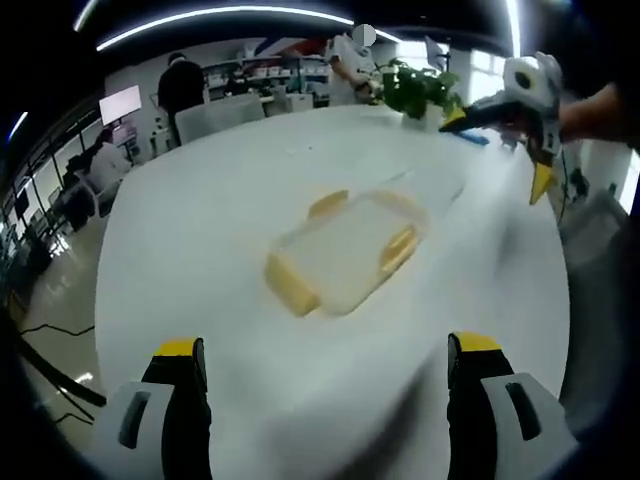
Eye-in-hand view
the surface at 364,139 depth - 52.5 cm.
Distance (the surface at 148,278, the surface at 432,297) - 31.4 cm.
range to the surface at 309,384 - 12.3 cm.
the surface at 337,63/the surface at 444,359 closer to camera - The surface at 444,359.
